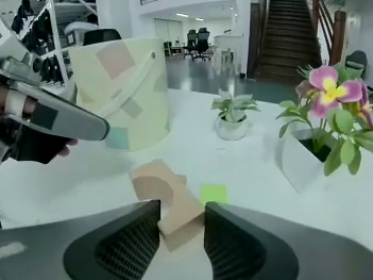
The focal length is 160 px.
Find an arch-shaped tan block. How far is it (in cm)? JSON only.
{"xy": [150, 177], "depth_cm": 12.5}
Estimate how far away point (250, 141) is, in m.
0.287
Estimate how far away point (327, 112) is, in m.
0.123
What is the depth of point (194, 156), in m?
0.265
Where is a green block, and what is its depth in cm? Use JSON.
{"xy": [213, 194], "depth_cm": 16.3}
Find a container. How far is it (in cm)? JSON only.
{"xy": [125, 107], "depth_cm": 23.9}
